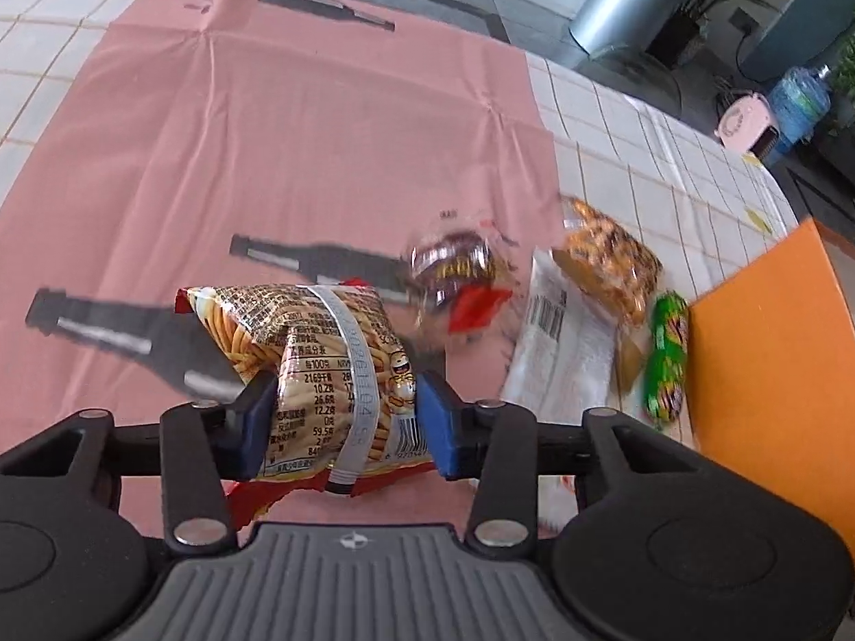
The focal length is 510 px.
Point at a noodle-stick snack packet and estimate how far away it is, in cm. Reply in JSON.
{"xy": [345, 415], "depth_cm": 13.5}
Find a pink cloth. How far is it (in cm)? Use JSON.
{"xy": [219, 114], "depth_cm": 25.9}
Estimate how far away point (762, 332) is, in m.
0.206
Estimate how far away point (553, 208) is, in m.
0.294
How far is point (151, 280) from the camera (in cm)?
20.0
